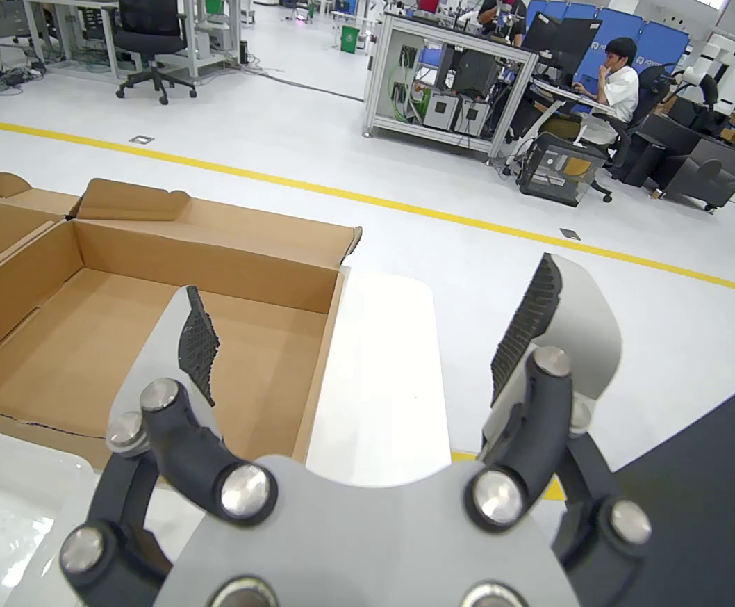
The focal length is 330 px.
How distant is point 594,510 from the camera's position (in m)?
0.070

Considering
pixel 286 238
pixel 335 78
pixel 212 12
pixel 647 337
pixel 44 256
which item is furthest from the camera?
pixel 335 78

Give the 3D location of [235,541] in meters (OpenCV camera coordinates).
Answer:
(-0.022, 0.038, 0.056)

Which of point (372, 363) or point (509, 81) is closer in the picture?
point (372, 363)

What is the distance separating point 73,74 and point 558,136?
14.335 ft

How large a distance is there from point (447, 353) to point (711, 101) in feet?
12.953

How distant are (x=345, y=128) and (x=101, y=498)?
10.481 feet

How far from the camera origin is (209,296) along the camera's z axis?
15.87 inches

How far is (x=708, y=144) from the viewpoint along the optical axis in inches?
116.40

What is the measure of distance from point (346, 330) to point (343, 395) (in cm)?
8.4

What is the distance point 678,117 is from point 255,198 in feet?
14.632

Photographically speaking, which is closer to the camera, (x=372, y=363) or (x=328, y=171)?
(x=372, y=363)

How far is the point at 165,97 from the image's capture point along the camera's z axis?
255.2 centimetres

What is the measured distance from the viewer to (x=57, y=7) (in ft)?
8.508

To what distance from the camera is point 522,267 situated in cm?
184.7

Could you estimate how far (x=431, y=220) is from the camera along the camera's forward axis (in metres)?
2.008

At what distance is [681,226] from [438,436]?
378.7cm

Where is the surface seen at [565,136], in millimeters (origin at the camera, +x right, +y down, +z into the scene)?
(1664, -1396, 2590)

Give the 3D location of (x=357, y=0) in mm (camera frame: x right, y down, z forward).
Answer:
(-215, -5193, 5075)

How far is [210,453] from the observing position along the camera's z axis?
0.071 metres

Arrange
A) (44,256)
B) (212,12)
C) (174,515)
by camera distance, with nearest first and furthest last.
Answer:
1. (174,515)
2. (44,256)
3. (212,12)

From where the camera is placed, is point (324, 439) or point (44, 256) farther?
point (44, 256)

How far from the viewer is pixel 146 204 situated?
0.485 m
